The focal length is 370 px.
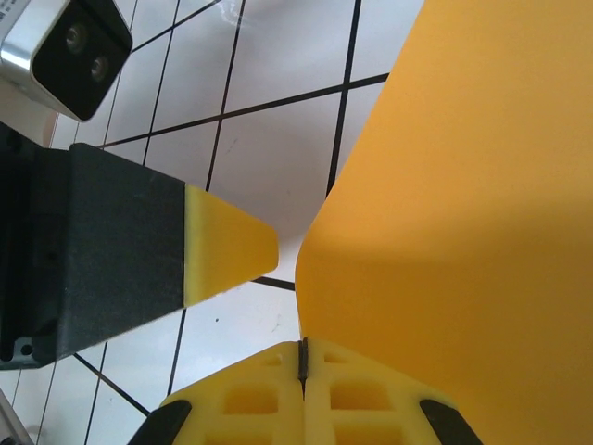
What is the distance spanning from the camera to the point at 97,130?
39.8 cm

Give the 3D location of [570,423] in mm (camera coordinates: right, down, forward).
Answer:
(76, 54, 100)

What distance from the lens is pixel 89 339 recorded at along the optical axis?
0.314ft

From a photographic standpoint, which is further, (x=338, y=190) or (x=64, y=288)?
(x=338, y=190)

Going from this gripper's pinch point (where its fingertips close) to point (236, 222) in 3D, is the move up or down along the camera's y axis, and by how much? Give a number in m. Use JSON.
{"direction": "up", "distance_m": 0.036}

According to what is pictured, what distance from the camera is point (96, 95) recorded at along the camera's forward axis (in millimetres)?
146

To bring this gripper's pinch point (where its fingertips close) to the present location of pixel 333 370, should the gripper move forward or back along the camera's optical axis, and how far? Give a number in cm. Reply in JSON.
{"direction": "back", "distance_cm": 1.9}

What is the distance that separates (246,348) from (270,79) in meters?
0.155

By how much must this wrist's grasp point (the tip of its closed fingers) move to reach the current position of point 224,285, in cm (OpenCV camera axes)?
(-2.3, -1.7, 1.6)

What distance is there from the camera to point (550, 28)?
12.3 centimetres

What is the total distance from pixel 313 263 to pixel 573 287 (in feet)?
0.317

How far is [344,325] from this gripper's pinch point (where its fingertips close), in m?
0.062

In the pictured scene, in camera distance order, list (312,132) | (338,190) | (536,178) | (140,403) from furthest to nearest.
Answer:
(140,403) → (312,132) → (338,190) → (536,178)

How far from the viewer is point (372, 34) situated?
0.175 m

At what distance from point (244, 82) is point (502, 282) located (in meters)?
0.190

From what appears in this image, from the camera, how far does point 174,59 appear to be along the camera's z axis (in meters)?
0.308

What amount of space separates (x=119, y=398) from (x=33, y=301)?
0.201 m

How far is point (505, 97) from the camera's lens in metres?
0.128

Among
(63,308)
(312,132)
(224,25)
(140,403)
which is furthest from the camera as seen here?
(224,25)

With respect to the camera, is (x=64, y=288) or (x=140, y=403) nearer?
(x=64, y=288)

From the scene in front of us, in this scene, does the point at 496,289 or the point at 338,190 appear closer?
the point at 496,289

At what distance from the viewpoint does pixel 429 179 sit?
141 millimetres

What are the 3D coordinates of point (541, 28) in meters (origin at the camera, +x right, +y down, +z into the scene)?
(0.085, -0.068, 0.125)

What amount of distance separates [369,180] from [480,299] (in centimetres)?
6.4

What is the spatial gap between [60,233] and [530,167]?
145 millimetres

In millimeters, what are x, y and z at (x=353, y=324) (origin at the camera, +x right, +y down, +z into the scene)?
(23, 40, 150)

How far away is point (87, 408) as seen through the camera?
0.295m
